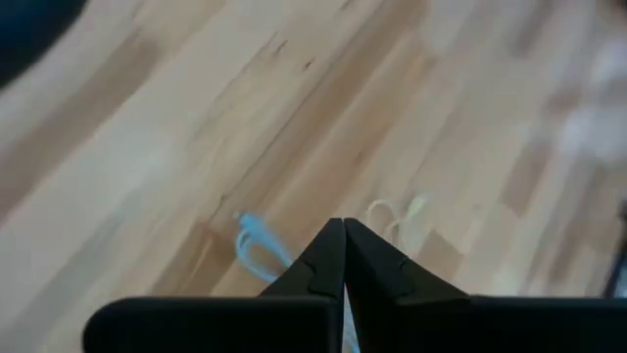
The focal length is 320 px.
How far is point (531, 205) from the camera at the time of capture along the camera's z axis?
1.116 ft

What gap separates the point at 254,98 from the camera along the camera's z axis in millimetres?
255

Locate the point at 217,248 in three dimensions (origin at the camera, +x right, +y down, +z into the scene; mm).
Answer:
(-72, 51, 235)

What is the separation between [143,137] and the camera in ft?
0.74

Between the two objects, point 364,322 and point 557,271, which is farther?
point 557,271

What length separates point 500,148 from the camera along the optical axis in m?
0.33

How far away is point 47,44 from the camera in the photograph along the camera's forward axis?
21.3 cm

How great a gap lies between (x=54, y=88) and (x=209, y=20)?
0.389 ft

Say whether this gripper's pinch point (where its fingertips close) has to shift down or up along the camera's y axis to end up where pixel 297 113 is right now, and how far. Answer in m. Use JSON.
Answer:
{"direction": "up", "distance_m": 0.074}

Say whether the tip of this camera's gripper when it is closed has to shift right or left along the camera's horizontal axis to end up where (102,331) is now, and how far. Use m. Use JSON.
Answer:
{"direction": "left", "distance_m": 0.035}

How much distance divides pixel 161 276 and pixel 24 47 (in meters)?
0.18

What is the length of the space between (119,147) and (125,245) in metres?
0.07

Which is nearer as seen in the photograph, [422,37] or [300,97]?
[300,97]

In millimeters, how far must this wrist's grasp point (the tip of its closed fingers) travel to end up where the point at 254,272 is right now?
152

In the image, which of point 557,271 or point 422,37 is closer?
point 422,37

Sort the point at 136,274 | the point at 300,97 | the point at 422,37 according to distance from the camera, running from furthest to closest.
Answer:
1. the point at 422,37
2. the point at 300,97
3. the point at 136,274

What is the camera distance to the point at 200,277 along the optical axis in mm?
229

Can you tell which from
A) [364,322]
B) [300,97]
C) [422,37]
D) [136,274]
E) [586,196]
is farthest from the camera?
[586,196]

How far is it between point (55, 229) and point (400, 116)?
0.28 metres

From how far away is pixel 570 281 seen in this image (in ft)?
1.14

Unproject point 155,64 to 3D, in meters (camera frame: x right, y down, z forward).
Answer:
(-0.119, -0.085, 0.233)

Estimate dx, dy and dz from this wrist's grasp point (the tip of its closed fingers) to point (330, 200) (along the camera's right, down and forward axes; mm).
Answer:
(2, -1, 158)

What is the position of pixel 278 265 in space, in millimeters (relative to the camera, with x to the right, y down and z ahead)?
(-29, 67, 248)

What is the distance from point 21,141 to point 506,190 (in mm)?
413

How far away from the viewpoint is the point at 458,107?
32.1 cm

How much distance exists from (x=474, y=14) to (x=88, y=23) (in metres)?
0.36

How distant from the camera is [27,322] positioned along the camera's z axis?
0.640 feet
